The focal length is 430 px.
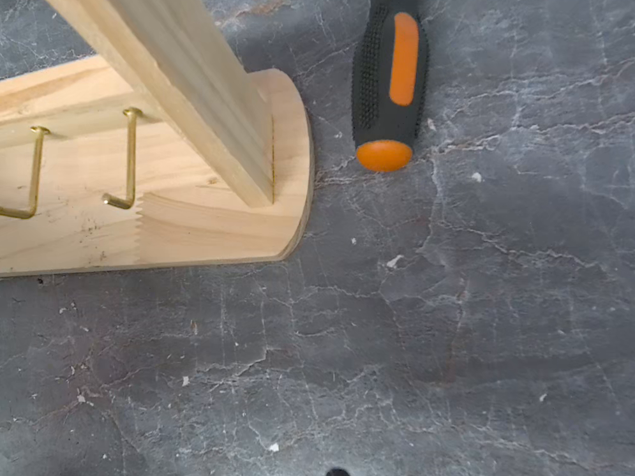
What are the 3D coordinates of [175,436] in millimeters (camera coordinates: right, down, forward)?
(-71, 92, 199)

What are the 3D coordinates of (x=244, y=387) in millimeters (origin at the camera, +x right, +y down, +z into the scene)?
(-36, 67, 198)

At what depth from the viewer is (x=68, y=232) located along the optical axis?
0.224m

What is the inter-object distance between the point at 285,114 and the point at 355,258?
0.072m

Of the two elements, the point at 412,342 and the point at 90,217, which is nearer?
the point at 412,342

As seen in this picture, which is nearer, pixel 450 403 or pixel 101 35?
pixel 101 35

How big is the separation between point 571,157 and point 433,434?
0.119 meters

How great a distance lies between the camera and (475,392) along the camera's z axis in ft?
0.593

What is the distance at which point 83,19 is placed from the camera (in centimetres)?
9.2

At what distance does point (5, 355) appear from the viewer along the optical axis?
228mm

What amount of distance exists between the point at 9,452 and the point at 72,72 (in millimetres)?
206

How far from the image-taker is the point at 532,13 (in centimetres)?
21.0

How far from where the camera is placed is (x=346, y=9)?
230 mm

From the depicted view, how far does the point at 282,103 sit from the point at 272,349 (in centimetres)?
11.0

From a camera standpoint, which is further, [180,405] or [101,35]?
[180,405]

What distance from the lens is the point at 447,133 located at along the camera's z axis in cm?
20.6

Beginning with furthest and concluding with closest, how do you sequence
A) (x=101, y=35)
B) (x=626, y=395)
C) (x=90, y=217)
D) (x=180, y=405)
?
(x=90, y=217)
(x=180, y=405)
(x=626, y=395)
(x=101, y=35)

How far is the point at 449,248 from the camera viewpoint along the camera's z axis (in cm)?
19.5

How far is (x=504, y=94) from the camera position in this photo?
205 millimetres

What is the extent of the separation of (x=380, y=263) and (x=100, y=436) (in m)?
0.166

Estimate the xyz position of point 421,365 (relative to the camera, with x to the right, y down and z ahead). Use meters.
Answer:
(0.042, 0.051, 0.186)

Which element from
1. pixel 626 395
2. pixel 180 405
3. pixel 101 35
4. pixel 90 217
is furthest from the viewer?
pixel 90 217

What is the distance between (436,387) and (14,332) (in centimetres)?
23.4
